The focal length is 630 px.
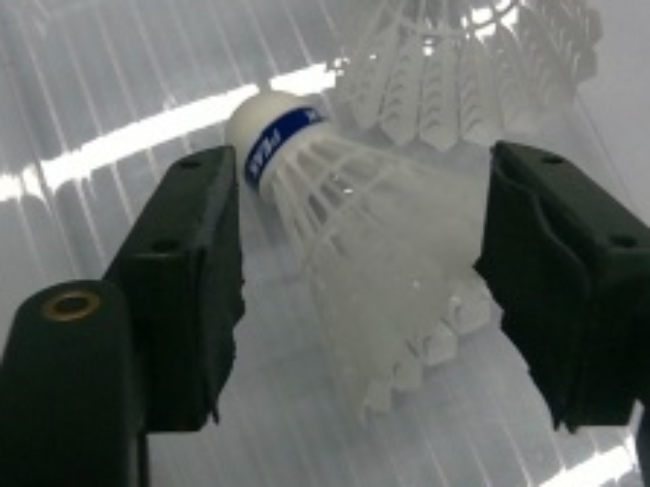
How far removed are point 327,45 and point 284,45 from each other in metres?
0.013

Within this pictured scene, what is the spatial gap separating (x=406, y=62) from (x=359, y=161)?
0.052 metres

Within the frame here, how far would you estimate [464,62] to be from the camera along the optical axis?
0.585 ft

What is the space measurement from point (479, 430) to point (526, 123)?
0.284 ft

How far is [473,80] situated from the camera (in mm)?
180

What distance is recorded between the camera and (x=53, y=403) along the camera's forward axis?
0.062m

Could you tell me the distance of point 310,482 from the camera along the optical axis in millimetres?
164

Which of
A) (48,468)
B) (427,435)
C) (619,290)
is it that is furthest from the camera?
(427,435)

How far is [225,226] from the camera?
3.85 inches

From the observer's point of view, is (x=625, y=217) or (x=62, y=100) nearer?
(x=625, y=217)

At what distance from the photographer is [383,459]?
0.548ft

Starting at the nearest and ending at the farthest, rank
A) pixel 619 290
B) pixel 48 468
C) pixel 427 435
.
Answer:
1. pixel 48 468
2. pixel 619 290
3. pixel 427 435

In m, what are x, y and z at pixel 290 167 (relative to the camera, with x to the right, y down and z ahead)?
(-0.008, -0.018, 0.148)

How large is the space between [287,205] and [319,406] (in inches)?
2.18

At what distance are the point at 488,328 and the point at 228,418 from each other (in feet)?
0.243

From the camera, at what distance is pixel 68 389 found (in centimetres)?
6.4

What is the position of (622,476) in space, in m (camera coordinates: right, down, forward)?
(0.080, 0.063, 0.172)

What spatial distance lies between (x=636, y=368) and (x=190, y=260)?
0.060 meters

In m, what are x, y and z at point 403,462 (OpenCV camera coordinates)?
(0.021, 0.057, 0.167)

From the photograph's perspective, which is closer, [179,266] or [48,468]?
[48,468]

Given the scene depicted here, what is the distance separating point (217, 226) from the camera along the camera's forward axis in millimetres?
92

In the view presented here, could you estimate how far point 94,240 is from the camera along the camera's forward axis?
0.170 metres

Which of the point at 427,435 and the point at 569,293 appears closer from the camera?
the point at 569,293
